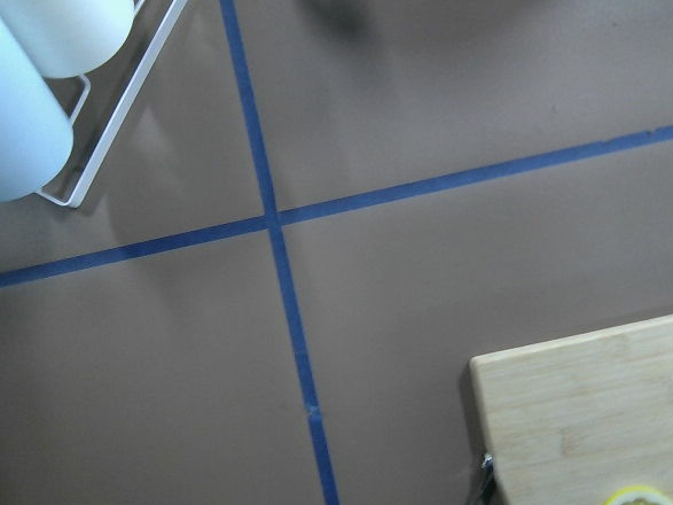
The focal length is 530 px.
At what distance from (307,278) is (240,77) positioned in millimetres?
148

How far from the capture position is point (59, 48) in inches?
10.81

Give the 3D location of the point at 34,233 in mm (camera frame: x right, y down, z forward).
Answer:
(-212, -13, 373)

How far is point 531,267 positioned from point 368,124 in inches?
5.91

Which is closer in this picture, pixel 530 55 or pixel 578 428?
pixel 578 428

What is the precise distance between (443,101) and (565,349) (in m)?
0.187

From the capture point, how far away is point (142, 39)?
377 millimetres

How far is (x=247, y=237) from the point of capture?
37.2 centimetres

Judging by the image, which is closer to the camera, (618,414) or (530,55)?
(618,414)

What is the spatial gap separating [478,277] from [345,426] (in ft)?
0.453

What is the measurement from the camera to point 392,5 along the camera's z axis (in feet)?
1.234

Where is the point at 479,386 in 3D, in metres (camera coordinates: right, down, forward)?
(0.095, 0.088, 0.352)

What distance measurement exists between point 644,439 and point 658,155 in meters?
0.191

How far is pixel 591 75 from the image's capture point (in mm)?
373

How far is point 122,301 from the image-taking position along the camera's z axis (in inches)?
14.61

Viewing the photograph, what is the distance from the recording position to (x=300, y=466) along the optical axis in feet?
1.199

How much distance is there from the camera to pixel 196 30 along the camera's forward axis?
1.237 ft

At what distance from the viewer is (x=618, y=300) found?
0.367 meters

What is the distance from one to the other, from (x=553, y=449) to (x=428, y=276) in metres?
0.139

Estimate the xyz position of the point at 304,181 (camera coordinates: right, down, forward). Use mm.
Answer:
(-22, -49, 373)
